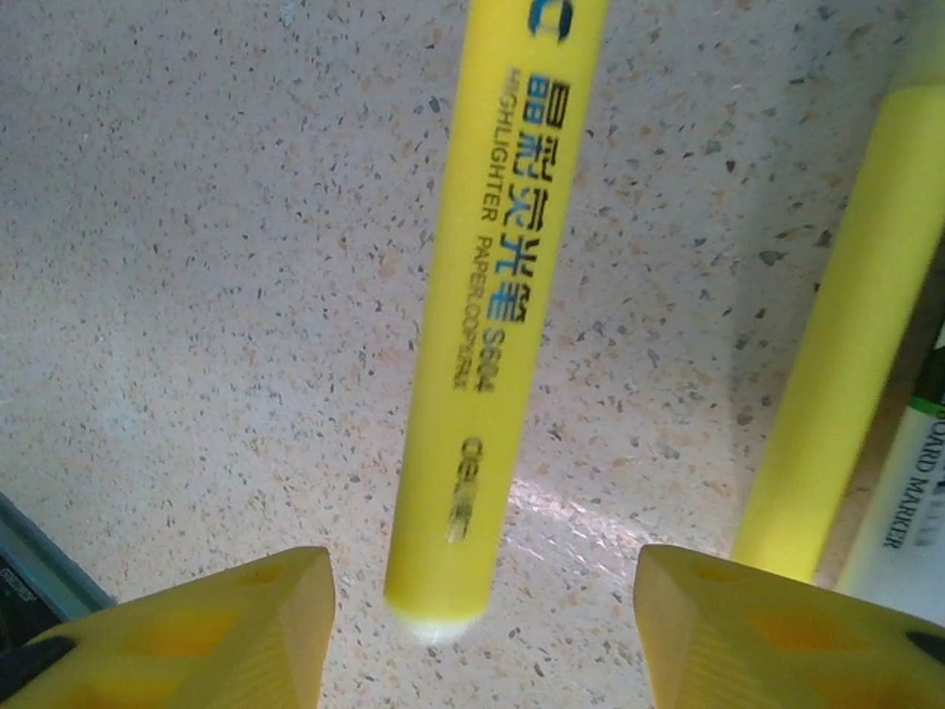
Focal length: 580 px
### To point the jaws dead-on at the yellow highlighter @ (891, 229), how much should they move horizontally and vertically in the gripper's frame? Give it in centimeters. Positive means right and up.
[7, 5]

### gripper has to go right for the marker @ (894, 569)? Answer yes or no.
Yes.

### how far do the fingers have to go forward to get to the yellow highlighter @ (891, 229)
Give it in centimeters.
3

